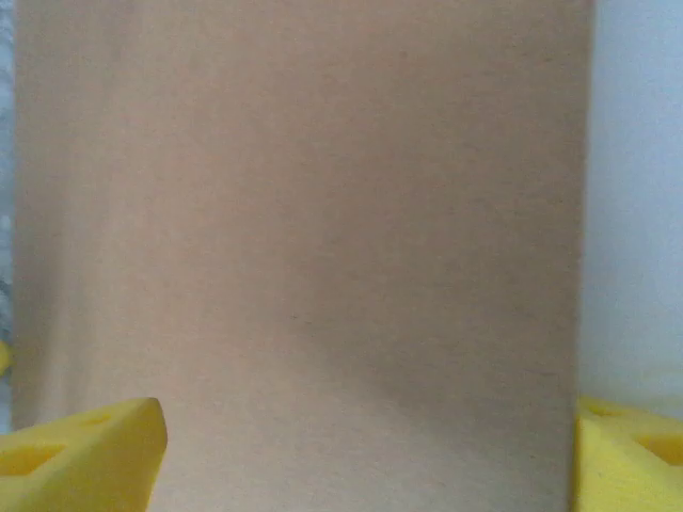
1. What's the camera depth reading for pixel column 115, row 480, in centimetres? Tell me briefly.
I'd say 7.6 centimeters.
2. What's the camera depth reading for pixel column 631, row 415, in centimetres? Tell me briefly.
I'd say 7.6 centimeters.
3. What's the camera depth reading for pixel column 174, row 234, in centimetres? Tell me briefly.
I'd say 17.5 centimeters.
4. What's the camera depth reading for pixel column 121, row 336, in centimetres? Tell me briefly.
I'd say 18.8 centimeters.
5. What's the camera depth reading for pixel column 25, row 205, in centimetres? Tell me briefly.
I'd say 24.3 centimeters.
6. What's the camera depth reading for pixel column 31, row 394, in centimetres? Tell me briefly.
I'd say 24.3 centimeters.
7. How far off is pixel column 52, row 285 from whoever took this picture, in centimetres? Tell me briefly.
I'd estimate 22.6 centimeters.
